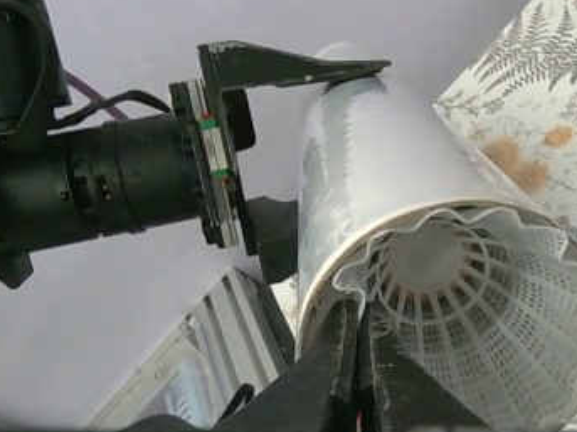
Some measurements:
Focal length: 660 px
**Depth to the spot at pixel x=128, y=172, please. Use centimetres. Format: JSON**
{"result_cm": 32.8}

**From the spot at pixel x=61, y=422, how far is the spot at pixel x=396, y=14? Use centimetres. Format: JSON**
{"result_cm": 56.2}

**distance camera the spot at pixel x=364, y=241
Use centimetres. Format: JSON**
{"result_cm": 13.7}

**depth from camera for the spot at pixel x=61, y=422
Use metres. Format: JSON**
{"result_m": 0.750}

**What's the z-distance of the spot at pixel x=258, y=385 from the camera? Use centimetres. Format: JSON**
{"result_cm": 57.7}

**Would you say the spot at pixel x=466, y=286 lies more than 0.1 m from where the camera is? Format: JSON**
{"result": true}

